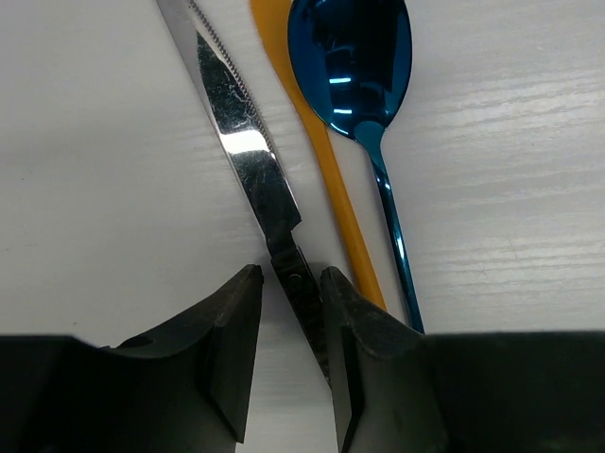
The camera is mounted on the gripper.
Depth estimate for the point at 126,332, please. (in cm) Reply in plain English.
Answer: From the viewpoint of this photo, the point at 126,332 is 16.5 cm away.
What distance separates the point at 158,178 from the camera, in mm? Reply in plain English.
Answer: The camera sees the point at 158,178 at a depth of 147 mm.
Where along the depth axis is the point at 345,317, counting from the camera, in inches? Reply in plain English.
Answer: From the lens, the point at 345,317 is about 3.7 in away.
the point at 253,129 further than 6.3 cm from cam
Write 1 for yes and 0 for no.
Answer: 1
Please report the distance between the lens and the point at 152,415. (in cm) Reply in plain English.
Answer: In camera coordinates, the point at 152,415 has a depth of 6.2 cm.
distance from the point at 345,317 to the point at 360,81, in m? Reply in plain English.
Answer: Measured in 3D, the distance from the point at 345,317 to the point at 360,81 is 0.078 m.
